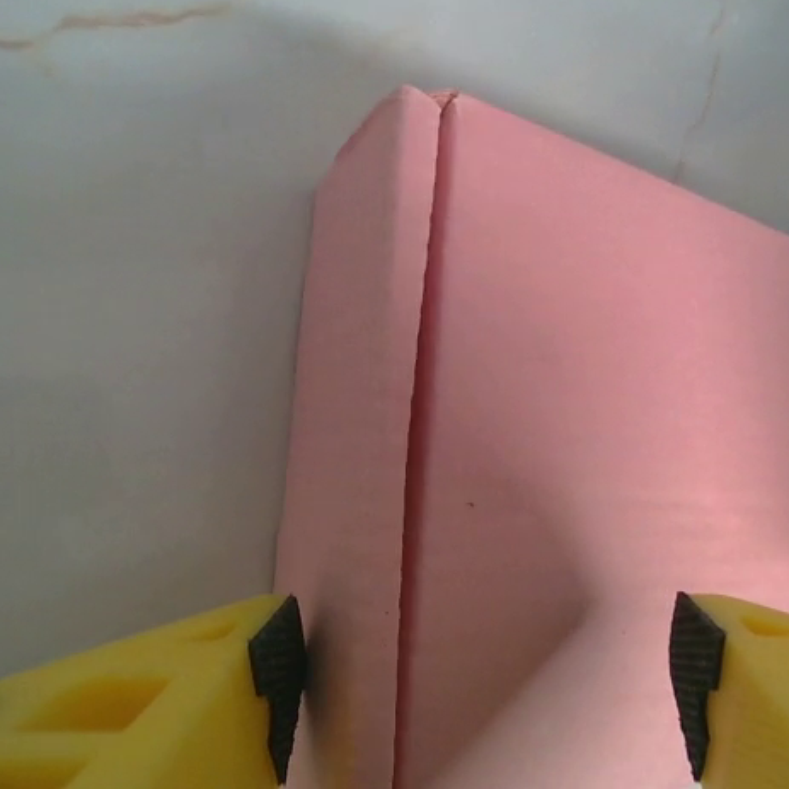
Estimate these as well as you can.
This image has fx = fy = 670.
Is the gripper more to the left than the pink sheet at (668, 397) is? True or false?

true

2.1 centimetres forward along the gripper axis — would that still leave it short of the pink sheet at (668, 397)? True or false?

true

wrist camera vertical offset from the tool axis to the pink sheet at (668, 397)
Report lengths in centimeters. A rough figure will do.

up 2 centimetres

